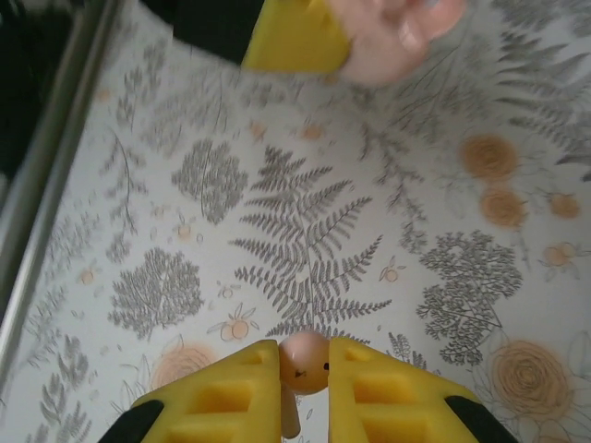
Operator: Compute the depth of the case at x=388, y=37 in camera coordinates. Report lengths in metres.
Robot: 0.128 m.
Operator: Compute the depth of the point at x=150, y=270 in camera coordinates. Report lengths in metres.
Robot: 0.243 m.
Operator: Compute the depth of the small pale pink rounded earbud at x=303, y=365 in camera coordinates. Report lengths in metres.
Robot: 0.084 m.
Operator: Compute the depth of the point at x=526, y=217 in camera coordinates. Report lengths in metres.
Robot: 0.236 m.
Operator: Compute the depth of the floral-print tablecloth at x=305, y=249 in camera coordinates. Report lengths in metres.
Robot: 0.240 m.
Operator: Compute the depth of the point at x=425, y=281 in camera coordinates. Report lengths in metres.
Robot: 0.224 m.
